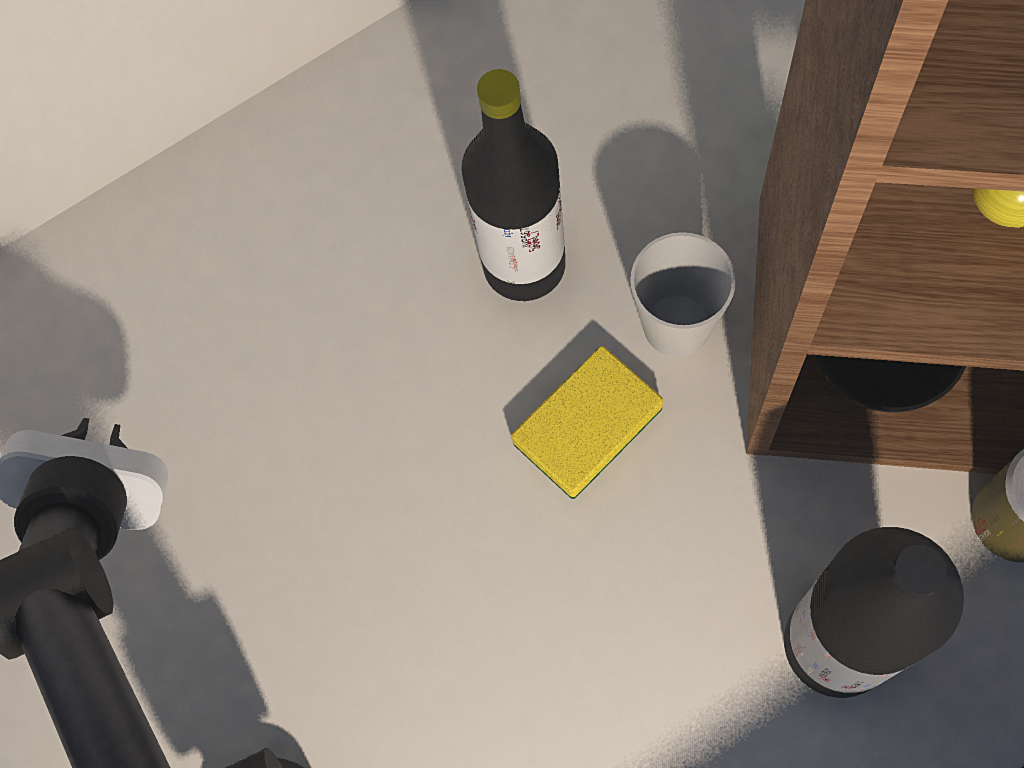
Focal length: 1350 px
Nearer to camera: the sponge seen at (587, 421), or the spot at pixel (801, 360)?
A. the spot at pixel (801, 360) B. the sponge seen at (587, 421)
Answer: A
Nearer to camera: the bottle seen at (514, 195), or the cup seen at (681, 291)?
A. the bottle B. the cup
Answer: A
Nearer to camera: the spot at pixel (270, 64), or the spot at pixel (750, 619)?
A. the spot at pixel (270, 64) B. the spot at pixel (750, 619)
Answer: B
